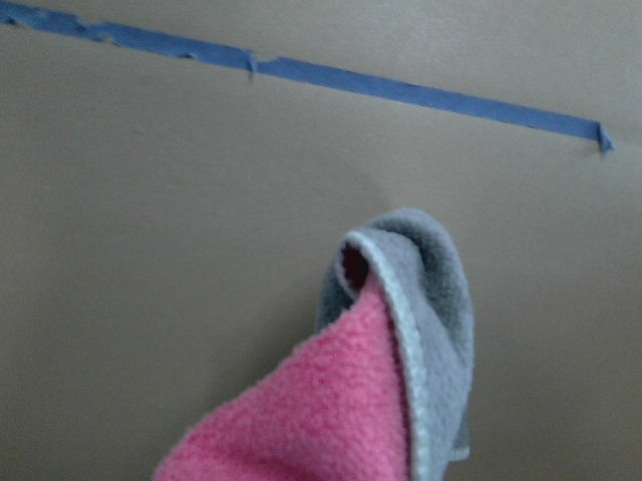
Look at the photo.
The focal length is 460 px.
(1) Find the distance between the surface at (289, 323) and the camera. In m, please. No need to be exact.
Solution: 0.22 m
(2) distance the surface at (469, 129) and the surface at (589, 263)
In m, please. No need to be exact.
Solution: 0.09 m
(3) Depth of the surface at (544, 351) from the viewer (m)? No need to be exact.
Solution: 0.24 m
